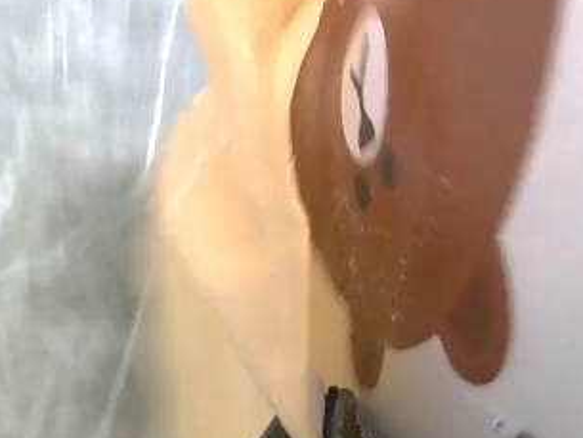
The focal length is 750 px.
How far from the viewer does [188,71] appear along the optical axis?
1.702 feet

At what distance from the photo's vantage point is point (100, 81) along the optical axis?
47.4 centimetres

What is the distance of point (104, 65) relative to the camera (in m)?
0.477

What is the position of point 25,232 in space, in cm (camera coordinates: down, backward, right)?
(0.9, -42.8, -14.6)

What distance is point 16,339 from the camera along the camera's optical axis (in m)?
0.415

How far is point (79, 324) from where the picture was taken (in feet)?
1.444

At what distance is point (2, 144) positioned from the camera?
42.8cm

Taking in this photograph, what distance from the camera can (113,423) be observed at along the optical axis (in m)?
0.445

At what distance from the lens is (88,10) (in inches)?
18.72

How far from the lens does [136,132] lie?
0.485 meters
